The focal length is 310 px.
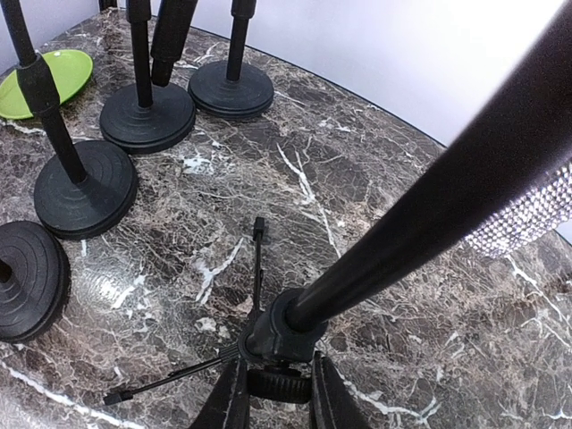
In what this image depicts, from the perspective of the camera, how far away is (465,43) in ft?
1.021

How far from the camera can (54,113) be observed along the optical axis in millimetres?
169

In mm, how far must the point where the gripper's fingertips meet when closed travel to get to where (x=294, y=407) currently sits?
151

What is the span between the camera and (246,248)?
268 mm

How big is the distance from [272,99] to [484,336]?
1.248ft

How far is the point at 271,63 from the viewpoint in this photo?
0.419 metres

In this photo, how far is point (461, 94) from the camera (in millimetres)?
367

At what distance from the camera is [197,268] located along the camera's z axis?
24.9 centimetres

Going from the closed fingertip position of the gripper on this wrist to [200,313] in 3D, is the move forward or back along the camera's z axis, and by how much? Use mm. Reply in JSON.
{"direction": "forward", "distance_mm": 138}

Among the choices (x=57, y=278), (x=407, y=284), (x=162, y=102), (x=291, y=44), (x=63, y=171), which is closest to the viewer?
(x=57, y=278)

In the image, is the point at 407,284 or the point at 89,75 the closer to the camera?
the point at 407,284

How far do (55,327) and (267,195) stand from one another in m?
0.231

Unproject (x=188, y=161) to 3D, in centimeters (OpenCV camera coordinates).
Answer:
(-9.1, -5.5, 30.1)

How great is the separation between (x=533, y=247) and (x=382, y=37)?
390 mm

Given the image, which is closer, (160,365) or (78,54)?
(160,365)

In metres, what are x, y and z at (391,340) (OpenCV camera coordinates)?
(0.104, 0.115, 0.251)

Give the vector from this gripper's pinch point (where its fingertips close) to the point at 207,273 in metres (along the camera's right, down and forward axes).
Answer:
(-0.059, -0.003, 0.155)

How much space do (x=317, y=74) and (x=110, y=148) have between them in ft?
1.098

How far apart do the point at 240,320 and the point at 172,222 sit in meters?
0.106

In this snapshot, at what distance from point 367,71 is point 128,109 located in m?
0.338

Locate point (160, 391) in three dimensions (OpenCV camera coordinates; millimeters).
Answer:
(-88, 133, 193)

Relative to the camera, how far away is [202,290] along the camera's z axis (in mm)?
241

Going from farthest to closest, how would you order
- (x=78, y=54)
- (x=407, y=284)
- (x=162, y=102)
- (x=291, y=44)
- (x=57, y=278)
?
(x=291, y=44) → (x=78, y=54) → (x=162, y=102) → (x=407, y=284) → (x=57, y=278)

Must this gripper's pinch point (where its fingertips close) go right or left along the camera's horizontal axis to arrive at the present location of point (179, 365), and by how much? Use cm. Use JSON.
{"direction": "left", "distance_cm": 7.6}

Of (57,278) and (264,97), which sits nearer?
(57,278)

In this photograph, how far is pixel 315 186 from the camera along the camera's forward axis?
0.319 meters

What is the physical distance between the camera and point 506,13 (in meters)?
0.251
